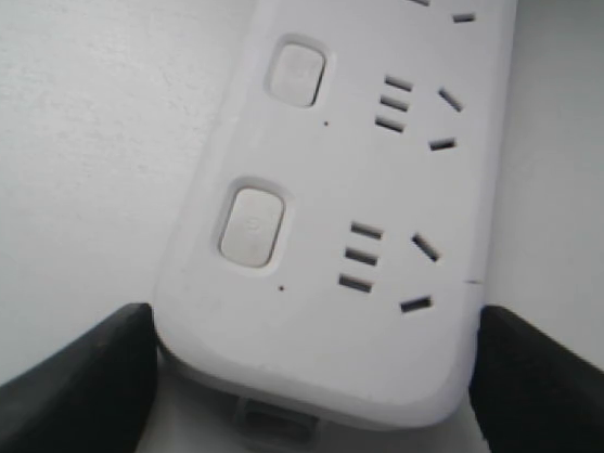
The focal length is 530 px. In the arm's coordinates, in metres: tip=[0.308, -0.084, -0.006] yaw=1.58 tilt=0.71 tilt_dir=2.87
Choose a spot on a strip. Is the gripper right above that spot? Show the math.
Strip: at (324, 325)
Spot straight below the gripper: (319, 367)
Gap right in the image ≈ -0.005 m
Gap up in the image ≈ 0.006 m
Image right, in the arm's axes = (cos(yaw), sin(yaw)) = (cos(1.58), sin(1.58)) = (-0.009, 1.000)
Image up, in the arm's axes = (-sin(yaw), cos(yaw)) = (-1.000, -0.009)
Move = gap right × image right + gap up × image up = -0.005 × (-0.009, 1.000) + 0.006 × (-1.000, -0.009) = (-0.006, -0.005) m
Goal = tip + move = (0.308, -0.084) + (-0.006, -0.005) = (0.302, -0.089) m
Distance to move = √((-0.006)² + (-0.005)²) = 0.008 m
Lined up (within 0.02 m)? 0.008 < 0.02, so yes
